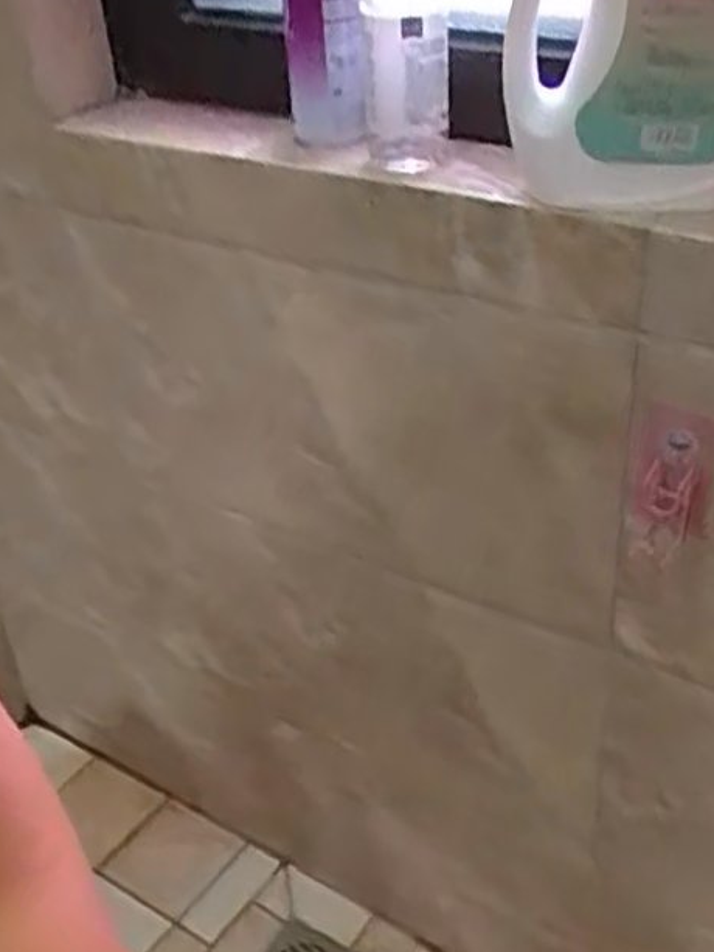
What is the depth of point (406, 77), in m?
0.786
